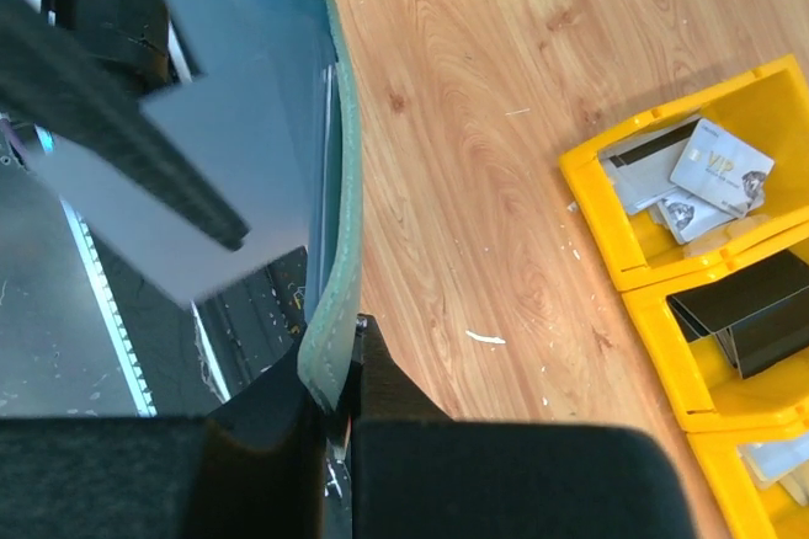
Query: please estimate depth for the silver VIP card located at 722,170
Result: About 0.426 meters from the camera.
Query: Does the width of the silver VIP card located at 722,170 exceed 0.04 meters? (yes/no)
Result: yes
